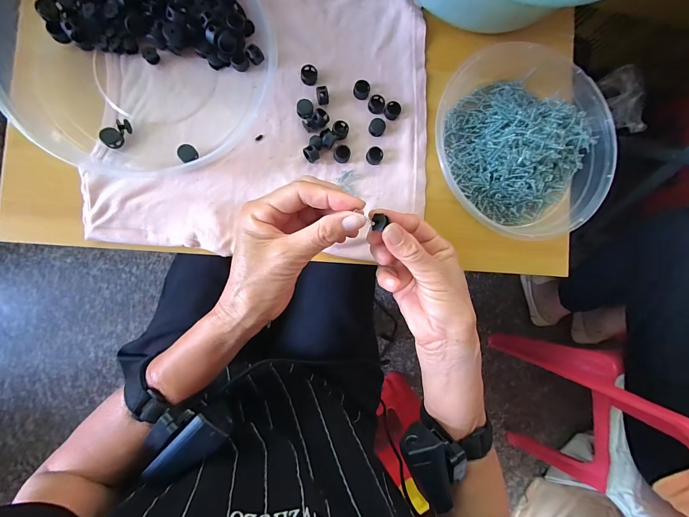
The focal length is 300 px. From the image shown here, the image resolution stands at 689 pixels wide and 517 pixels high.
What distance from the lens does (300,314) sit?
0.441m

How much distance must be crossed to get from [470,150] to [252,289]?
271mm

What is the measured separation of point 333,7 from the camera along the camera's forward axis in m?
0.322

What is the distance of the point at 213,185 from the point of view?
299 millimetres

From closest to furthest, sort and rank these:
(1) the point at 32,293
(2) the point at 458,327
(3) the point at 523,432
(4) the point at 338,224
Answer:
(4) the point at 338,224, (2) the point at 458,327, (1) the point at 32,293, (3) the point at 523,432

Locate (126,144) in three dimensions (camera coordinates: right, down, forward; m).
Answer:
(-0.210, -0.110, 0.288)

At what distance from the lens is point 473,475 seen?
0.901ft

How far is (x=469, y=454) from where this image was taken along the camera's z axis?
0.890 feet

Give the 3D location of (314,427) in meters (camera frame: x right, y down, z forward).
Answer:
(-0.031, 0.172, 0.306)

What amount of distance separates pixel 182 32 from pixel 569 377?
905 mm

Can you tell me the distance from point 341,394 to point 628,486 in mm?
629

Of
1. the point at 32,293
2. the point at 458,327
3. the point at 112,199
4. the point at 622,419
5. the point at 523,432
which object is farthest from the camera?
the point at 523,432

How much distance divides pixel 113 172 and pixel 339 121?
0.733ft

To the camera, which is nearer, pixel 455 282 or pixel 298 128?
pixel 455 282

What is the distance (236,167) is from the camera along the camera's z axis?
1.002 ft

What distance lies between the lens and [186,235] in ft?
0.949

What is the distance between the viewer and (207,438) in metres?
0.225

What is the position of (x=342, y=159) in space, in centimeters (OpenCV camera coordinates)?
(-0.2, -10.5, 31.9)

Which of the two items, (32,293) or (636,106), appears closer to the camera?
(636,106)

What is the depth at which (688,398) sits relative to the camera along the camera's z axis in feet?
1.674

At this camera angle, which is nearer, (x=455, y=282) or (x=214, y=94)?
(x=455, y=282)

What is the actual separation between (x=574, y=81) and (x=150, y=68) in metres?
0.446

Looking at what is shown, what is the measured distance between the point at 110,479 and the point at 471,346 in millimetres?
309
